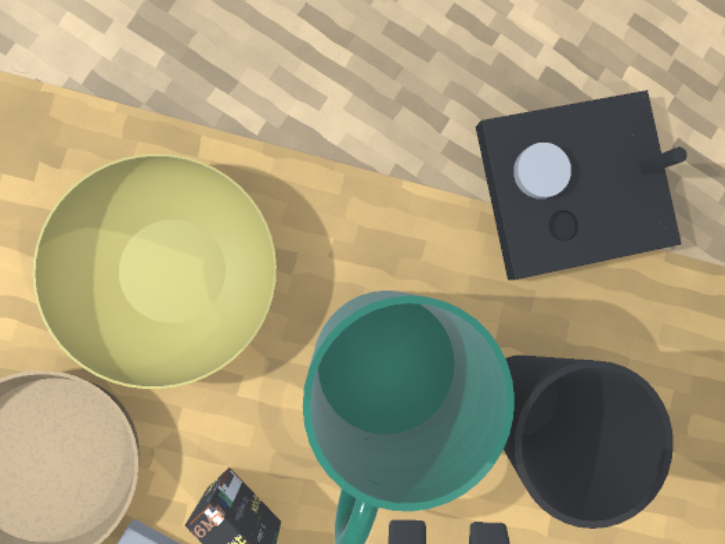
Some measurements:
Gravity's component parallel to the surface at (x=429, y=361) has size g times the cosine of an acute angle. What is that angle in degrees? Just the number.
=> 90
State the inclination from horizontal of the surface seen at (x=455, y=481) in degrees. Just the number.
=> 89
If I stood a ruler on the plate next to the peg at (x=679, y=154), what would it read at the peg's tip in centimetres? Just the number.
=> 4
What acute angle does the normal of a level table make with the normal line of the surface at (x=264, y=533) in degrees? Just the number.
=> 90
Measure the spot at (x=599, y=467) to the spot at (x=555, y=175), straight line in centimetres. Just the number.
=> 15
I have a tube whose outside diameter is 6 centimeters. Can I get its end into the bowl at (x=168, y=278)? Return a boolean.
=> True
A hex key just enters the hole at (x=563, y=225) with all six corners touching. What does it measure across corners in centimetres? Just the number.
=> 2
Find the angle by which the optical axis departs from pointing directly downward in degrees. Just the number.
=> 3
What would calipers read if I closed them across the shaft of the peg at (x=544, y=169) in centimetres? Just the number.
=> 3
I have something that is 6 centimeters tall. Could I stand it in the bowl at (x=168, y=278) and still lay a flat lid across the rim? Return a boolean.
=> False
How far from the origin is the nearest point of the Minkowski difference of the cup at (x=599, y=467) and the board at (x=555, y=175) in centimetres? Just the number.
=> 4
